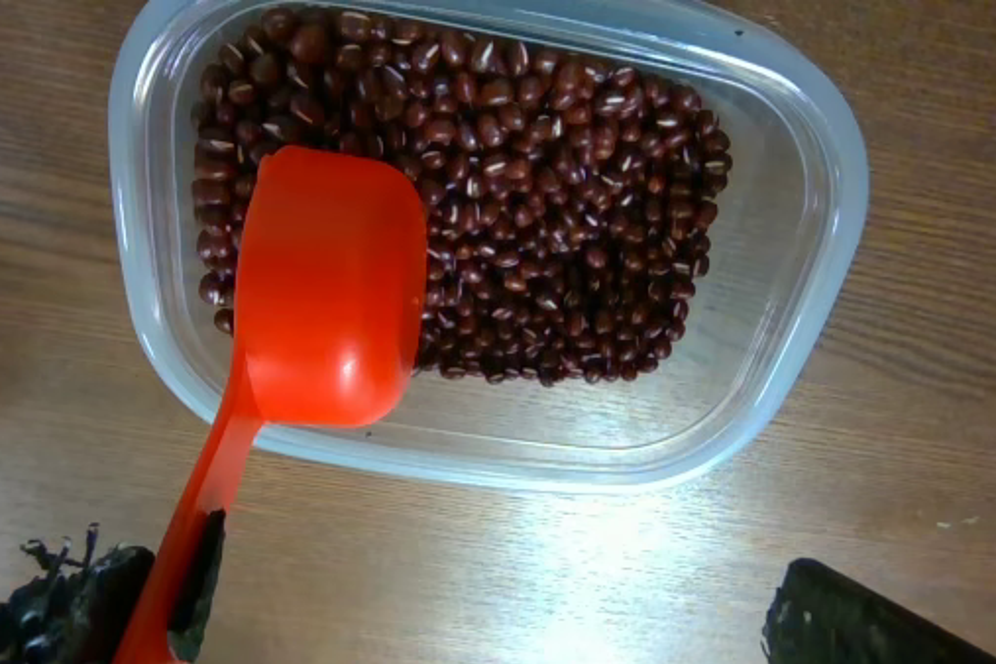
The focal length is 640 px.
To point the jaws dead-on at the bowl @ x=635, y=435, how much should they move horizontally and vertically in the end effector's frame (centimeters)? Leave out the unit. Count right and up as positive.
(6.3, -6.6)
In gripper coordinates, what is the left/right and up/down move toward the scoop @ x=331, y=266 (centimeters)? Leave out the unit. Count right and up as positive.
(-2.7, 3.6)
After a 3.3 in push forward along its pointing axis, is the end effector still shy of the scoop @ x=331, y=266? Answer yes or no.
No.
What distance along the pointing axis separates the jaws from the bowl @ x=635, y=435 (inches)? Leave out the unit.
5.9
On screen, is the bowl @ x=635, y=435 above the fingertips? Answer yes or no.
Yes.
